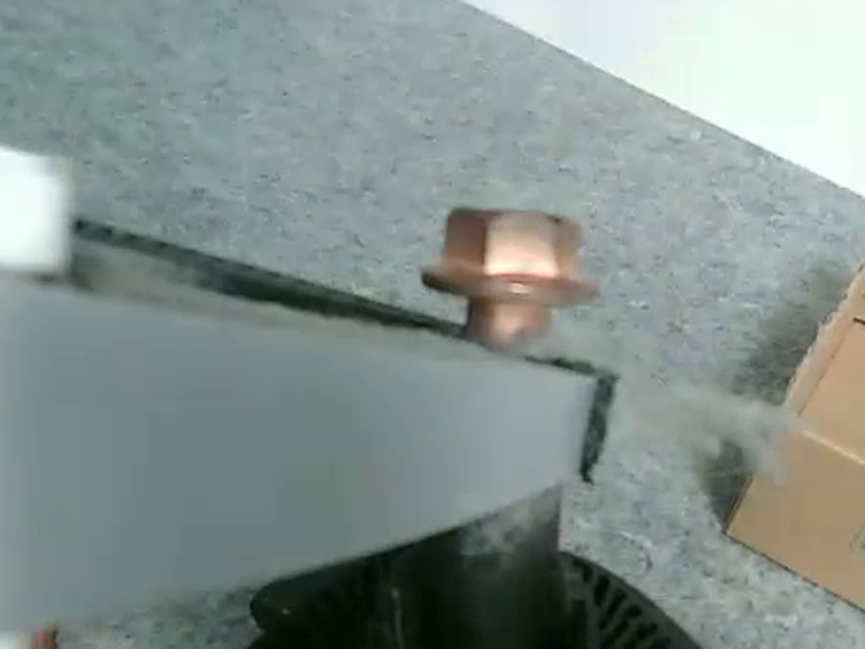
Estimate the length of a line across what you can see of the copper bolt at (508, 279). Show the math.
True span ≈ 1.5 cm
Endpoints: (506, 344), (511, 212)
Span in pixels = √((511 - 506)² + (344 - 212)²) = 132 px
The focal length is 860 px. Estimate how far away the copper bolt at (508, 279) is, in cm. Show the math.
Depth = focal length · true span / span in pixels = 860 · 1.5 / 132 = 9.8 cm
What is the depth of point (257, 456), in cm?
5.9
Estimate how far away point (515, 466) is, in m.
0.09
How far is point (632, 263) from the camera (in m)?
0.37
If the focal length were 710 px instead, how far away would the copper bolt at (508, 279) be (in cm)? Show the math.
Depth = focal length · true span / span in pixels = 710 · 1.5 / 132 = 8.1 cm
